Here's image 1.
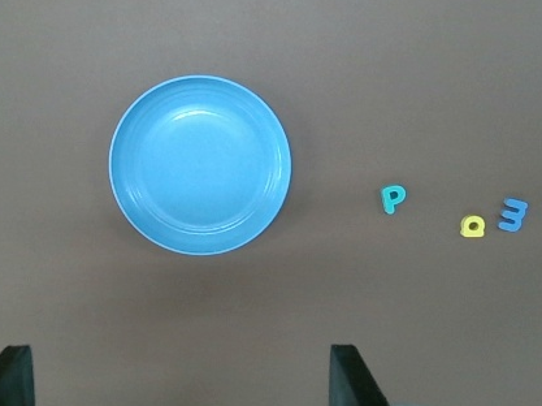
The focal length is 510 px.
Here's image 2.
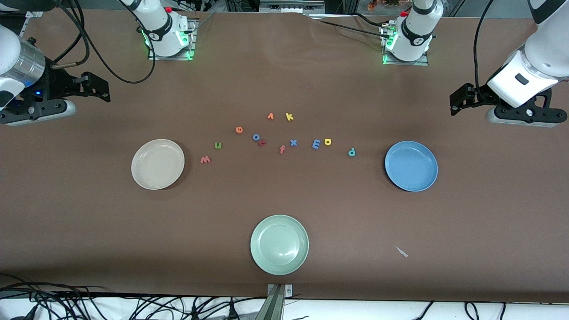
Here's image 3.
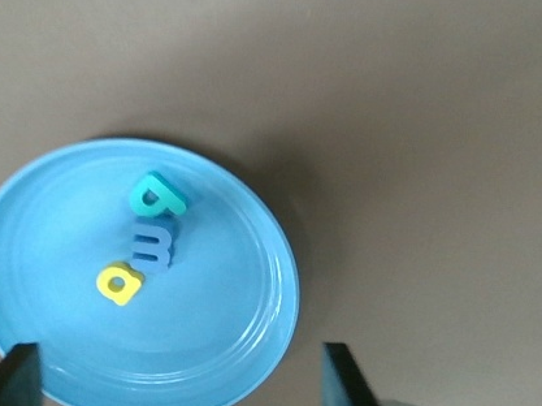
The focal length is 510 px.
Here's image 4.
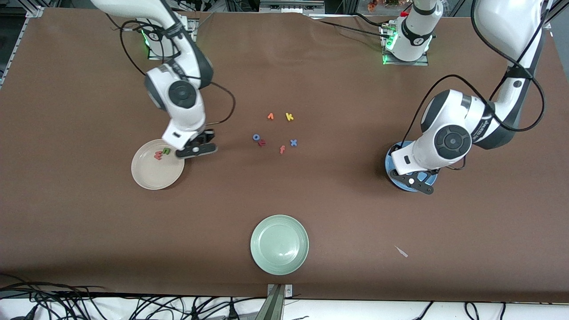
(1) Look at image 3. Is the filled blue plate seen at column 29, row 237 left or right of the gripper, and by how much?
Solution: The left-right offset of the filled blue plate seen at column 29, row 237 with respect to the end effector is 103 mm left.
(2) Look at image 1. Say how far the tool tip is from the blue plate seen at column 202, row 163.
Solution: From the end effector fingertips to the blue plate seen at column 202, row 163 it is 405 mm.
